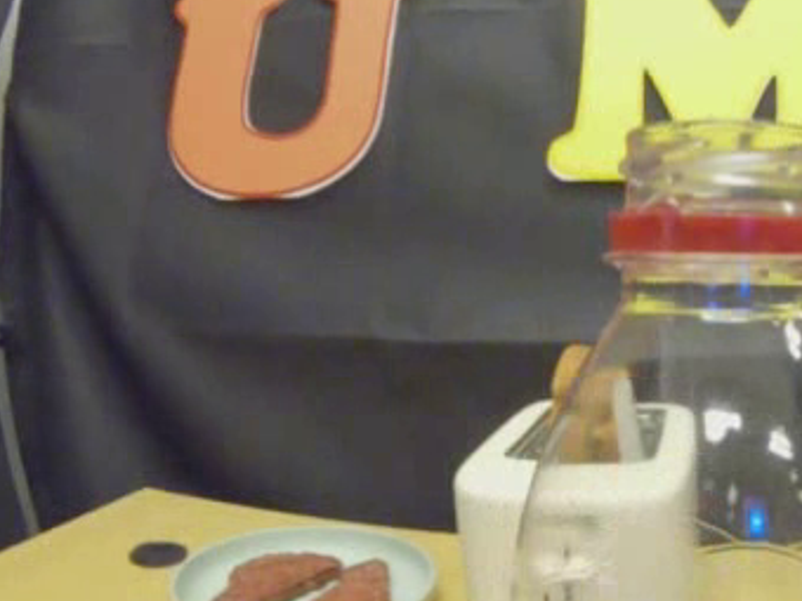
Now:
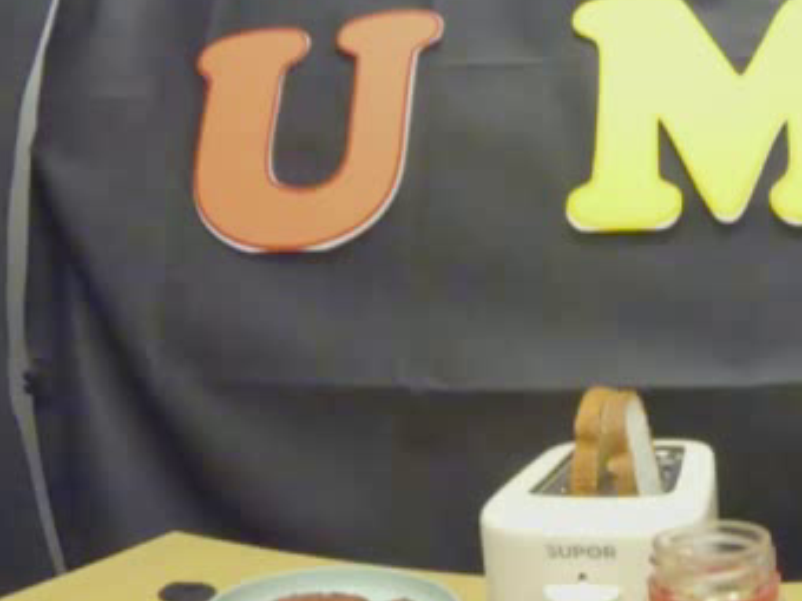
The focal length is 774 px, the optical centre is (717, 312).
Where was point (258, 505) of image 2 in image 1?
[228, 459]
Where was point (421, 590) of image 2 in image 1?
[393, 550]
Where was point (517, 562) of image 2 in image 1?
[494, 526]
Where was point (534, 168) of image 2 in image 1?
[516, 116]
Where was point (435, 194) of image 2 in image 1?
[414, 141]
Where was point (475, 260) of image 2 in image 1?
[453, 208]
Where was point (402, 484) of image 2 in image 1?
[373, 436]
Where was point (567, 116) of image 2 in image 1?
[551, 64]
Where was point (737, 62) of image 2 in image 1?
[726, 14]
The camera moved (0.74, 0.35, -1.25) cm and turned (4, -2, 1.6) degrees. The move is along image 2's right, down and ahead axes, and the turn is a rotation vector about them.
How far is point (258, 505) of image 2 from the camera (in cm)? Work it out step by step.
Match in image 1: (228, 459)
Lens distortion: too large to triangulate
Depth by eye ≈ 70.3 cm
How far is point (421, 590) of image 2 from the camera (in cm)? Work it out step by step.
Match in image 1: (393, 550)
Lens distortion: too large to triangulate
Depth by eye ≈ 52.5 cm
